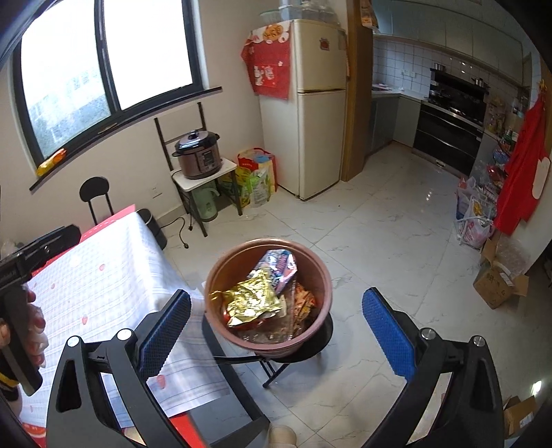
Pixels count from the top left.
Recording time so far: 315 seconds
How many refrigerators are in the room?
There is one refrigerator.
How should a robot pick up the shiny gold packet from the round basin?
Pinch it gently by a raised edge and lift it straight up, so the thin wrapping doesn't tear or get crushed.
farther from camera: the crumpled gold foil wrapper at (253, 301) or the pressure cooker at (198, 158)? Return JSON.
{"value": "pressure cooker"}
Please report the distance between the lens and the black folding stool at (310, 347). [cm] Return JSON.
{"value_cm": 55.3}
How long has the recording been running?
The recording has been running for 315 seconds.
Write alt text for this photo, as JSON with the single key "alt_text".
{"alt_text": "A tiled room with a round basin of snack packets, a fridge, a cooker on a small stand and a kitchen through a doorway."}
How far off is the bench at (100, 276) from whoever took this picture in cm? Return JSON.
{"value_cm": 40.4}
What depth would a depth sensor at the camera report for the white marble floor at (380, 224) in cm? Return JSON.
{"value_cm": 148.1}
